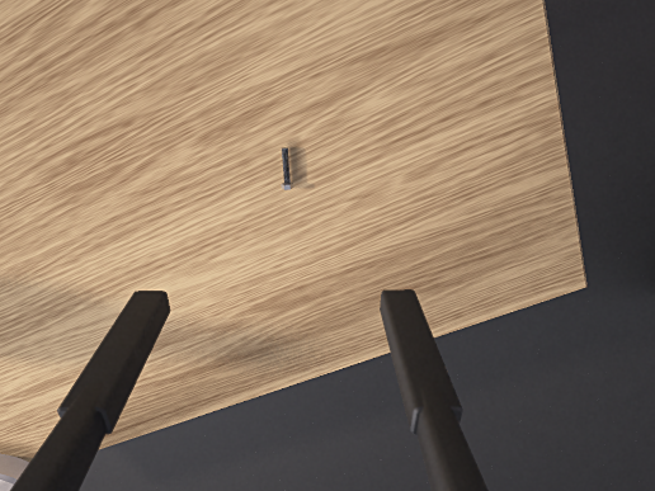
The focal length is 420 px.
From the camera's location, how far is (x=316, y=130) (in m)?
0.237

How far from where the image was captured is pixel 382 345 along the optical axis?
31.1 centimetres

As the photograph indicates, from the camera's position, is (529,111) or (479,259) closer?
(529,111)

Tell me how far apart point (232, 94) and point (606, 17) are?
3.502ft

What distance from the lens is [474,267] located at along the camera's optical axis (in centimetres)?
28.3

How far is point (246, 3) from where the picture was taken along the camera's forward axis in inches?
8.18

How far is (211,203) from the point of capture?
254mm

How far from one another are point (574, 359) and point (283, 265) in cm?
147.3

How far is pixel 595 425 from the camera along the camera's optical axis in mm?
1579

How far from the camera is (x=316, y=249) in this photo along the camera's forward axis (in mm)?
272

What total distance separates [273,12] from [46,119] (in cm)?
13.8

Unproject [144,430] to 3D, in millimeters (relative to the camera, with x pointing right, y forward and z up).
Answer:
(-158, 344, -159)

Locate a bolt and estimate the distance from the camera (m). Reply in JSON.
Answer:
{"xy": [286, 170], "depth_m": 0.242}

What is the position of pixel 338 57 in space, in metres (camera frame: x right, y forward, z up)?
(0.005, 0.221, 0.097)

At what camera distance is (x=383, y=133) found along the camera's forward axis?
0.240 m

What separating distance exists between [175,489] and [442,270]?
6.086ft
